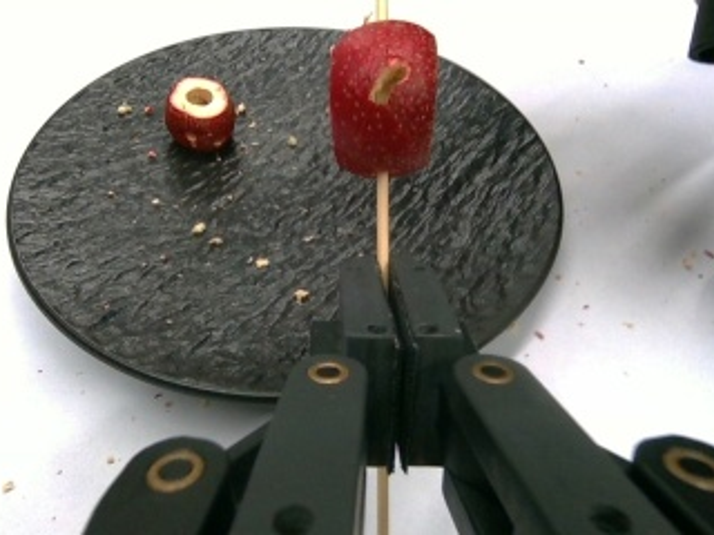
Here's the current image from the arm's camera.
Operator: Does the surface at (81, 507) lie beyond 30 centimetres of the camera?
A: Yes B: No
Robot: B
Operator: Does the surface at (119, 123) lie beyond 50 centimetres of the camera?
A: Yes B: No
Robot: B
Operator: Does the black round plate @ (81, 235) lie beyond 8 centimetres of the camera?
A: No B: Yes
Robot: B
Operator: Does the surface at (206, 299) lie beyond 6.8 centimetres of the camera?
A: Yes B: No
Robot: A
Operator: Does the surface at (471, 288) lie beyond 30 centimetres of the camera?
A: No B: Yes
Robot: A
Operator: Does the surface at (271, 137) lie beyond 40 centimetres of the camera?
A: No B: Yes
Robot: A
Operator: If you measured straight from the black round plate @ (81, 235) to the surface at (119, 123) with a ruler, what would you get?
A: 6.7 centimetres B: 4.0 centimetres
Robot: A
